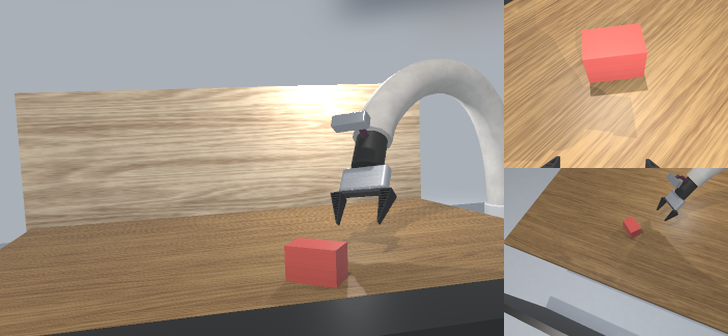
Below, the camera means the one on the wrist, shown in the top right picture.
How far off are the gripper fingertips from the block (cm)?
roughly 12.5 centimeters
